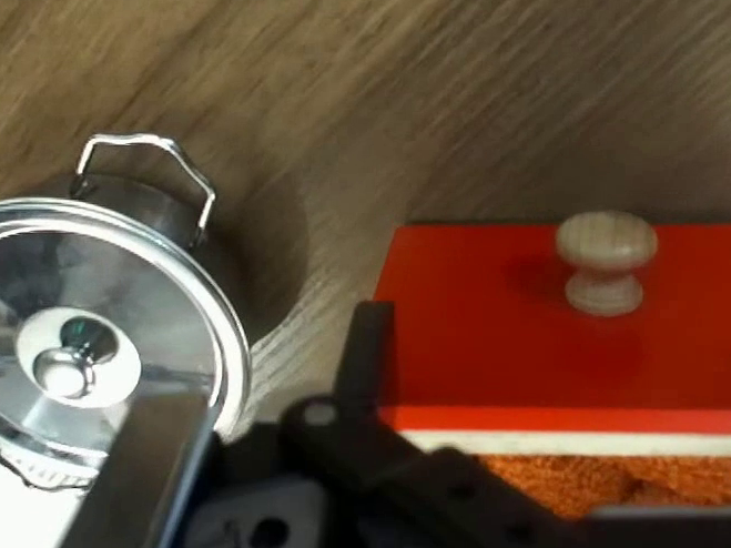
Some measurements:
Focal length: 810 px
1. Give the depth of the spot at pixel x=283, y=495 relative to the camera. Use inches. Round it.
Approximately 5 inches
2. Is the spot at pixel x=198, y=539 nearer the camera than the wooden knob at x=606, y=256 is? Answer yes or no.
Yes
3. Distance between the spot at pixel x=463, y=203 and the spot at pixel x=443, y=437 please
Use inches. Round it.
Approximately 4 inches
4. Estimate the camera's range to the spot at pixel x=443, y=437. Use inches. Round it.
Approximately 7 inches
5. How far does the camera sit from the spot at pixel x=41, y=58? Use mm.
Approximately 249 millimetres
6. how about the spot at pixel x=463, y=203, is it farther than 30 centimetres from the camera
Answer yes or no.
No
